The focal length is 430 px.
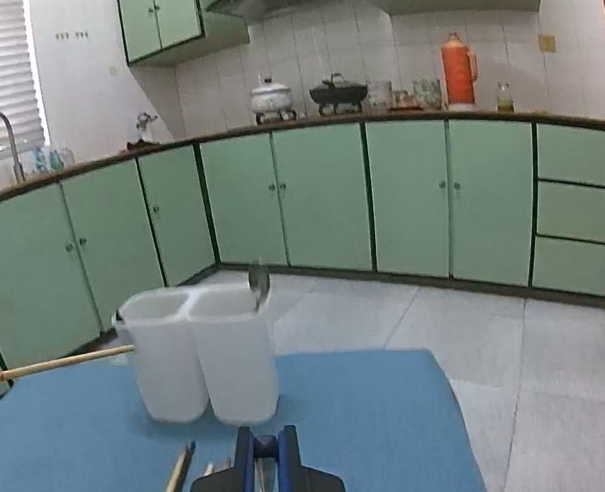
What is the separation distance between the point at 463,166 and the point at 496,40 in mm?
862

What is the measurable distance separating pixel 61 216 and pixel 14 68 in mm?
1039

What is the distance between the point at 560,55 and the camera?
175.4cm

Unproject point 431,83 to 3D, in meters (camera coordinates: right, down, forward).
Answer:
(0.568, -0.726, 1.730)

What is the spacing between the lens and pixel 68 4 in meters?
2.007

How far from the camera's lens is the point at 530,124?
4.898ft

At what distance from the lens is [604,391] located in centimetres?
105.1

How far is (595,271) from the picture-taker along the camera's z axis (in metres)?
1.515

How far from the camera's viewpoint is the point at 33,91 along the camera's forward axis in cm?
189.0

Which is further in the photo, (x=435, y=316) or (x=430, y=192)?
(x=430, y=192)

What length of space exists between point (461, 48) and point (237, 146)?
1.204 m

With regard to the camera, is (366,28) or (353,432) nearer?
(353,432)

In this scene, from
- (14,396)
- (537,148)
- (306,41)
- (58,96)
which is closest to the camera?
(14,396)

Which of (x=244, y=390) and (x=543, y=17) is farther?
(x=543, y=17)

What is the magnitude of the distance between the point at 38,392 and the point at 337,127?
1678 millimetres

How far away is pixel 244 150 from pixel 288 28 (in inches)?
35.88

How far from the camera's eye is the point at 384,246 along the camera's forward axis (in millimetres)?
1976

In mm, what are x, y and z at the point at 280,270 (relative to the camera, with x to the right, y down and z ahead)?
(-120, 129, 2306)

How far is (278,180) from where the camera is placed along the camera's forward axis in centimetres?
213.3

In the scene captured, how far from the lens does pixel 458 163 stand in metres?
1.694

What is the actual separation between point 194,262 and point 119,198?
620mm

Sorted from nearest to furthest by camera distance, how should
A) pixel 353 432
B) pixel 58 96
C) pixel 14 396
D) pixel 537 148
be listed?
pixel 353 432 → pixel 14 396 → pixel 537 148 → pixel 58 96

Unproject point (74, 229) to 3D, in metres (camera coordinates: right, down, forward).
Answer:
(-0.935, -0.100, 1.596)
